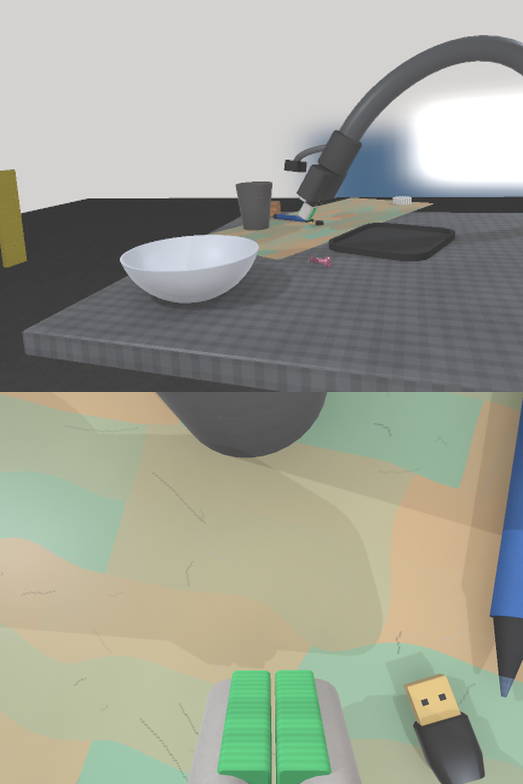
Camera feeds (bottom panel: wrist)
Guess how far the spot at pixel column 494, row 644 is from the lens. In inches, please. Approximately 4.3 inches
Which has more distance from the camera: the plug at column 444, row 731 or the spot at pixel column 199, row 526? The spot at pixel column 199, row 526
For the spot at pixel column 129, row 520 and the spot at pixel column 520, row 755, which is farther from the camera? The spot at pixel column 129, row 520
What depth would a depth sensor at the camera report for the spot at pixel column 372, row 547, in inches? Approximately 4.6 inches
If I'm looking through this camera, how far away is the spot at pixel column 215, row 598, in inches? Approximately 4.8 inches
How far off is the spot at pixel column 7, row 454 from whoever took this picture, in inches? Approximately 5.5 inches
